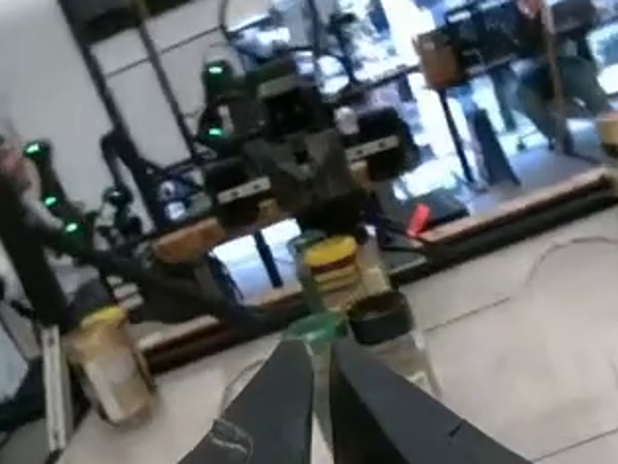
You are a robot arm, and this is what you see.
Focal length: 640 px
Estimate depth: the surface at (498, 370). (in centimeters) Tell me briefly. Roughly 51.0 centimeters from the viewpoint.
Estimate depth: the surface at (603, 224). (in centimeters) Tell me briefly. Roughly 72.4 centimeters from the viewpoint.
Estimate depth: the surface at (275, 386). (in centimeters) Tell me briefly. Roughly 8.6 centimeters from the viewpoint.
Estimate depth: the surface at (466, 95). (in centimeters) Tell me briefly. Roughly 359.5 centimeters from the viewpoint.
